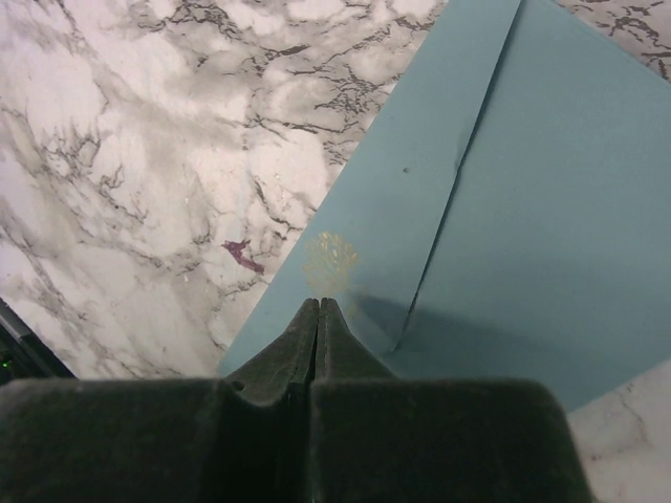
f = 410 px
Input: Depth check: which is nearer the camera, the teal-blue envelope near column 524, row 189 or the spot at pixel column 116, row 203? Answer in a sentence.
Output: Between the teal-blue envelope near column 524, row 189 and the spot at pixel column 116, row 203, the one more in the foreground is the teal-blue envelope near column 524, row 189.
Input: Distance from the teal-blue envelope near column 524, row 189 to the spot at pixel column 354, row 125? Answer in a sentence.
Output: As the crow flies, the spot at pixel column 354, row 125 to the teal-blue envelope near column 524, row 189 is 62 millimeters.
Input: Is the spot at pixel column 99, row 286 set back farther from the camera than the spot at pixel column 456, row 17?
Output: yes
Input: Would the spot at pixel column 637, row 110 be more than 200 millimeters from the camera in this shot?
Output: no
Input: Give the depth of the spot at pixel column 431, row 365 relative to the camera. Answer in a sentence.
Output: Along the camera's viewing axis, the spot at pixel column 431, row 365 is 151 millimeters out.
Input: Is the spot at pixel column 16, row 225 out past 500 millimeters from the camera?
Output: no
